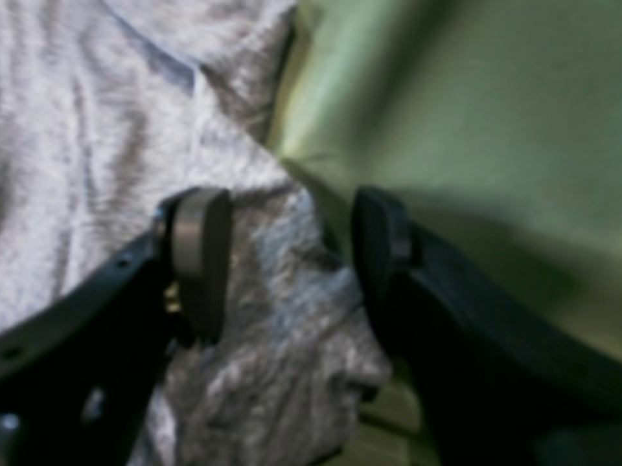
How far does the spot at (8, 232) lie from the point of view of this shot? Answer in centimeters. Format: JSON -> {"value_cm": 15.8}
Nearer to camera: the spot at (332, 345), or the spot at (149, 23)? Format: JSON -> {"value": "spot at (332, 345)"}
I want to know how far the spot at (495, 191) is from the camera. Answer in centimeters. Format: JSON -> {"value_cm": 11.2}
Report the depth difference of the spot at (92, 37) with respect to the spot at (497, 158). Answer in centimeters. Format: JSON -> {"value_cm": 6.3}
